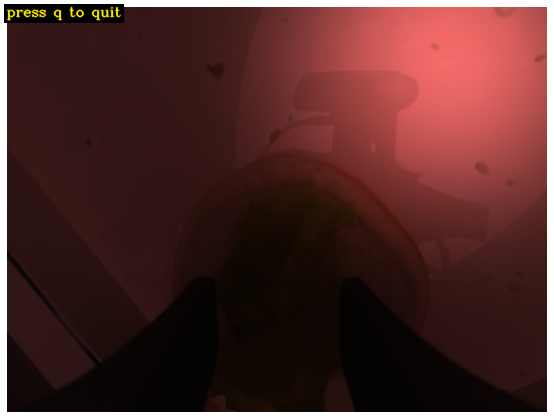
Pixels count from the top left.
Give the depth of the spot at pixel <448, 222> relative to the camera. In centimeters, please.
~14 cm
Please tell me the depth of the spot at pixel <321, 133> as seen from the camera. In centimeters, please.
~14 cm
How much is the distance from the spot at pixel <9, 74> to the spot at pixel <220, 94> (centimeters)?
~8 cm
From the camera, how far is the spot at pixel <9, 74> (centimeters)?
~16 cm
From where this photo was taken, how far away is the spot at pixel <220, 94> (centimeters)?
~14 cm
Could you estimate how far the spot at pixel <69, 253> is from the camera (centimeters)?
~16 cm
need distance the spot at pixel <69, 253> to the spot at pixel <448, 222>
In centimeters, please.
~14 cm
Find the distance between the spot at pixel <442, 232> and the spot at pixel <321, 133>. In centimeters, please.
~5 cm
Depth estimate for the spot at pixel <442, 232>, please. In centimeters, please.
~14 cm
